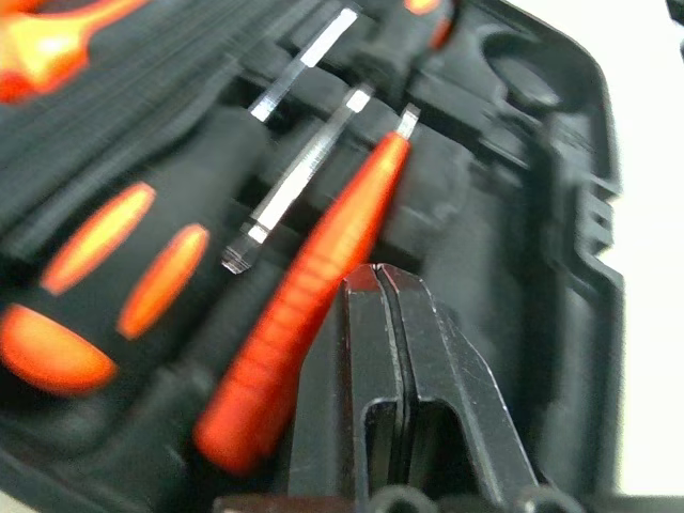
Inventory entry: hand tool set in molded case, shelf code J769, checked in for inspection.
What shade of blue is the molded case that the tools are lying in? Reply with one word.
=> Black
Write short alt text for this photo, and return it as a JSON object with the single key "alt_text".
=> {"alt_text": "Close-up of a robot gripper above a black tool case holding orange and black hand tools"}
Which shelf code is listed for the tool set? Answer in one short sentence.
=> The shelf code listed is J769.
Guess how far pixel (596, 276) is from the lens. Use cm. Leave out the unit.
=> 12.0
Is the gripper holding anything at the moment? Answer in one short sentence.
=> No, its jaws are closed and don't appear to be holding anything.
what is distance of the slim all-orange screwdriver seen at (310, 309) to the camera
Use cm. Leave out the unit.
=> 9.8
